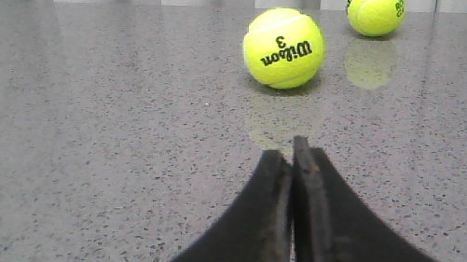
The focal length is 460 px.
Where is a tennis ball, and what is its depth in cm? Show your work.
Location: (284, 42)
Opposite edges: (243, 48), (324, 48)
Apparent size = 324 - 243 = 81 px
Physical size ~ 6.9 cm
Distance = focal length * physical size / apparent size = 460 * 6.9 / 81 = 39.2 cm
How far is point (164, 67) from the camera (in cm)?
45.9
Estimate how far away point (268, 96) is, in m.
0.39
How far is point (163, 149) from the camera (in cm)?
31.2
